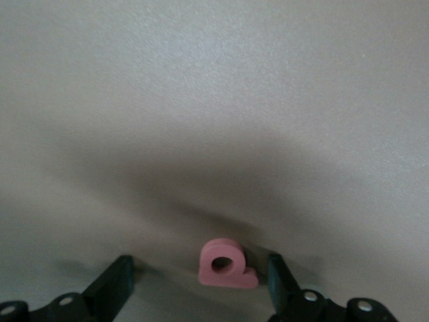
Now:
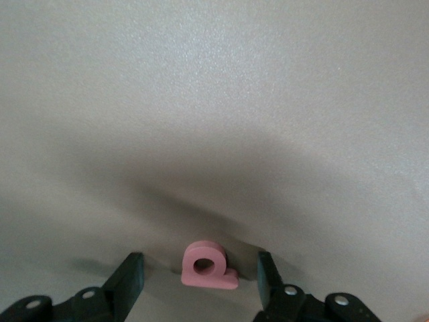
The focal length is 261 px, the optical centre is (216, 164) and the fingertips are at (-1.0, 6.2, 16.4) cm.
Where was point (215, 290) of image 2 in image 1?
[234, 289]
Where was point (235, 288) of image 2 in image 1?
[254, 288]
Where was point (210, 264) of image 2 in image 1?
[229, 262]
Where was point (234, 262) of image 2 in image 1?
[254, 261]
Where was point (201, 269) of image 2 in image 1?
[219, 268]
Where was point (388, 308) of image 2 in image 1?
[412, 314]
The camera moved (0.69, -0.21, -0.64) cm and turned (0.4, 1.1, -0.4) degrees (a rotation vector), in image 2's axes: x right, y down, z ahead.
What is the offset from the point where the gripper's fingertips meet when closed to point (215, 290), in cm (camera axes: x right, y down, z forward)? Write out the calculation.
In image 1: (234, 289)
Lens distortion: small
Corrected for the turn = (234, 289) rotated by (-0.4, -1.1, 0.4) degrees = (228, 291)
Disparity in x = 228 - 215 = 13 px
Pixels from centre = 228 - 216 = 12 px
Depth = (focal length * move right - pixels from centre * move ahead) / disparity = (261 * 0.69 - 12 * (-0.64)) / 13 = (180.09 - (-7.68)) / 13 = 187.77 / 13 = 14.4 cm
Right of the camera = (x - centre x) * depth / focal length = (215 - 216) * 14.4 / 261 = -0.1 cm
Down from the camera = (y - centre y) * depth / focal length = (290 - 164) * 14.4 / 261 = 7.0 cm
From the fingertips = (right, down, depth) - fingertips = (-0.1, 7.0, 14.4) - (-1.0, 6.2, 16.4) = (0.9, 0.8, -2.0) cm
Between the fingers? yes
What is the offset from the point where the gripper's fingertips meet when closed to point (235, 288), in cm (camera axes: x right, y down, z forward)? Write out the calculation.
In image 1: (254, 288)
Lens distortion: small
Corrected for the turn = (254, 288) rotated by (-0.4, -1.1, 0.4) degrees = (248, 290)
Disparity in x = 248 - 235 = 13 px
Pixels from centre = 248 - 216 = 32 px
Depth = (focal length * move right - pixels from centre * move ahead) / disparity = (261 * 0.69 - 32 * (-0.64)) / 13 = (180.09 - (-20.48)) / 13 = 200.57 / 13 = 15.4 cm
Right of the camera = (x - centre x) * depth / focal length = (235 - 216) * 15.4 / 261 = 1.1 cm
Down from the camera = (y - centre y) * depth / focal length = (288 - 164) * 15.4 / 261 = 7.3 cm
From the fingertips = (right, down, depth) - fingertips = (1.1, 7.3, 15.4) - (-1.0, 6.2, 16.4) = (2.1, 1.1, -1.0) cm
Between the fingers? maybe
